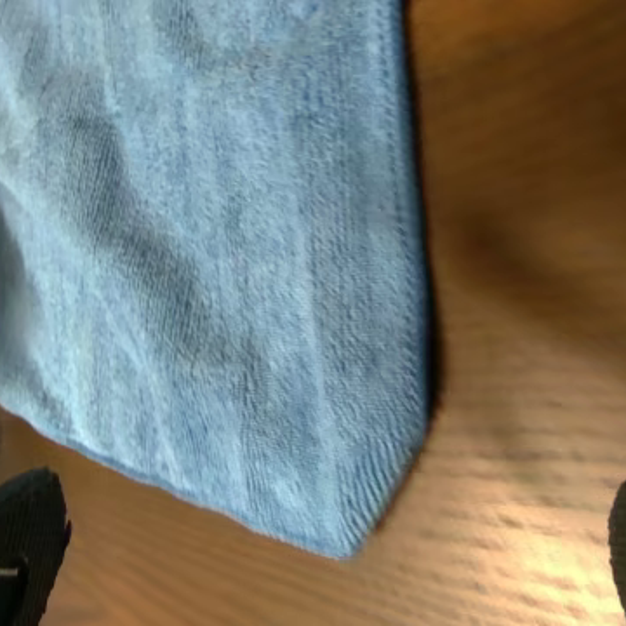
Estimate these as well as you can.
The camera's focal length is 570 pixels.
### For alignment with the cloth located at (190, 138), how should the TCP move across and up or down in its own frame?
2 in to the left and 2 in up.

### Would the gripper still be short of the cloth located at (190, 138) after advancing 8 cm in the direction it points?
Yes.

